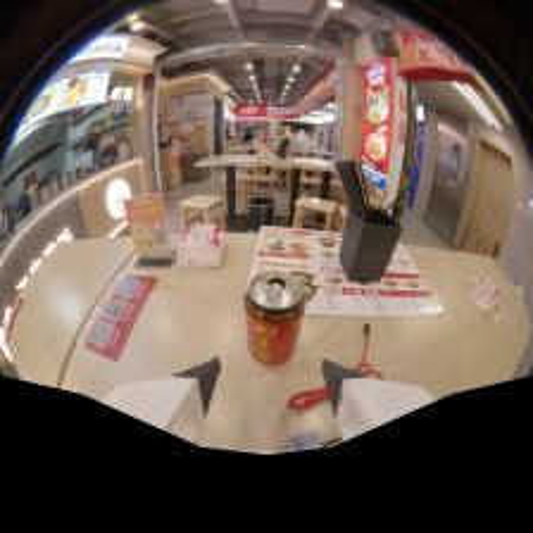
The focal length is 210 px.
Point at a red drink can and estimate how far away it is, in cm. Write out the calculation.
Pixel: (274, 301)
Endpoints: (248, 318), (301, 318)
Apparent span = 301 - 248 = 53 px
Actual span ≈ 5.1 cm
Depth = focal length × actual span / apparent span = 210 × 5.1 / 53 = 20.2 cm
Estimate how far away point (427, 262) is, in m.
0.45
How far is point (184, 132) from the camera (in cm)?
382.1
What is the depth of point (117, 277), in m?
0.37
